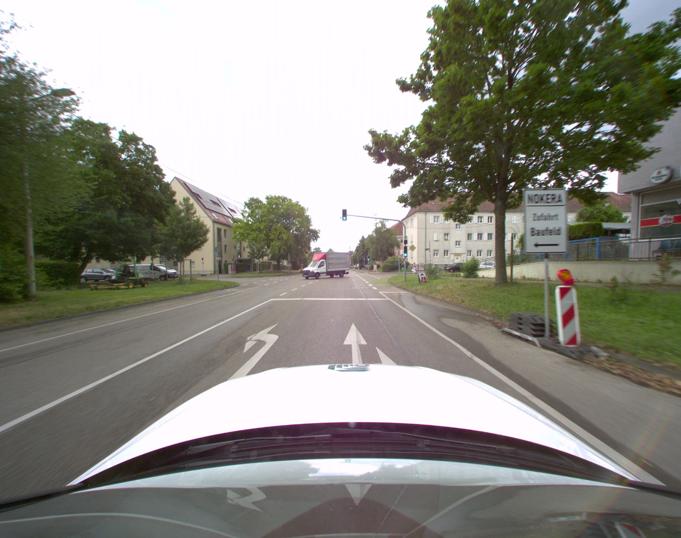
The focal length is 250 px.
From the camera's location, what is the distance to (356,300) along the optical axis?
1173cm

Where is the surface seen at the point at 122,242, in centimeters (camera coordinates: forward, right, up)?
(2109, -1840, 201)

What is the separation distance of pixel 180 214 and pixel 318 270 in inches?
584

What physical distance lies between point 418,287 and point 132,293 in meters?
15.8

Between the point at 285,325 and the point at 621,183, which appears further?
the point at 621,183

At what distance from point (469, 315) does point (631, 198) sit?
40.7 feet

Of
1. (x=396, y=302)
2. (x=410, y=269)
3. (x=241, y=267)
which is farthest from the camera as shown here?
(x=241, y=267)

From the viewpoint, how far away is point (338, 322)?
7.19m

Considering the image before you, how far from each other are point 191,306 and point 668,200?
843 inches

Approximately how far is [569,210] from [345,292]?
1173 centimetres

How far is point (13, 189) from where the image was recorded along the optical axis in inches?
278

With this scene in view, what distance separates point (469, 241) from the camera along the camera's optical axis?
44020 mm

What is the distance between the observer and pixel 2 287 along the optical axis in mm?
9112

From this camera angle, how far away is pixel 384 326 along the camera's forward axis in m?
6.55

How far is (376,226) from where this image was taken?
55.2 meters

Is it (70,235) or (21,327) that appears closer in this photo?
(21,327)

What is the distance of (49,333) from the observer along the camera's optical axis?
6362mm

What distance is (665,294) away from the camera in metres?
6.13

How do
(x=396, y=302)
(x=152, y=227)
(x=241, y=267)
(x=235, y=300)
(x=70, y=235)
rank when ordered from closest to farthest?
(x=396, y=302) → (x=235, y=300) → (x=70, y=235) → (x=152, y=227) → (x=241, y=267)

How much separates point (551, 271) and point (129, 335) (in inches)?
706

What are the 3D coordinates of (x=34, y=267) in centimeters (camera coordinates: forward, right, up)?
(982, -1197, 2)

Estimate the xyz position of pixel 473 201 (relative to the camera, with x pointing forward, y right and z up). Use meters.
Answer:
(11.85, 5.94, 3.02)

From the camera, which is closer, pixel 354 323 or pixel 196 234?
pixel 354 323
